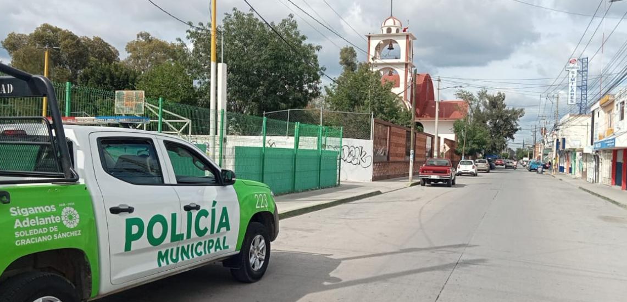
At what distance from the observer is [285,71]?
40.0 m

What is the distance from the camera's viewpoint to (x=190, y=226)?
508 centimetres

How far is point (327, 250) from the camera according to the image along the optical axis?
858 centimetres

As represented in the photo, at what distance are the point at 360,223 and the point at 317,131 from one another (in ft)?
27.2

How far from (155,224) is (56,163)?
0.99 metres

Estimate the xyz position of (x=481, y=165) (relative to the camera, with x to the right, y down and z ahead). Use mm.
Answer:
(18758, 1629, 56194)

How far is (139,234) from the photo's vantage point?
14.5 ft

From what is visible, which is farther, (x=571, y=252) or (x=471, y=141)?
(x=471, y=141)

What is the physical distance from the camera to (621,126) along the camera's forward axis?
3020 cm

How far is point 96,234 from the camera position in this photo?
399 centimetres

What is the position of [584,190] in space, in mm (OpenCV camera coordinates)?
(16412, 2408, 30208)

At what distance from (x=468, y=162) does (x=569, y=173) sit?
24.9m

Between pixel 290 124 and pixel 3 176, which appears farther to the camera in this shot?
pixel 290 124

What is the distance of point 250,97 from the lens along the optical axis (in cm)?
3977

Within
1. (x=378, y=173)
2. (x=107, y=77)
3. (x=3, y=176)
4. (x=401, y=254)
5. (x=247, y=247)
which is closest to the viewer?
(x=3, y=176)

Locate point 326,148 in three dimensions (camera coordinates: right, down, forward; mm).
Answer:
(555, -108, 22056)

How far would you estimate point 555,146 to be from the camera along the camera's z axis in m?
70.6

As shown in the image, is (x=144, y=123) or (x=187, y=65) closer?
(x=144, y=123)

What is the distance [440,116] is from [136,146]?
228 feet

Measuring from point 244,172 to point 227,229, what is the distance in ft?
28.5

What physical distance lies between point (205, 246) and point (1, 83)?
7.92ft

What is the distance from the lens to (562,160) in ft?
234

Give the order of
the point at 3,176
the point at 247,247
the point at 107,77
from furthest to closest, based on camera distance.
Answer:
the point at 107,77 > the point at 247,247 > the point at 3,176
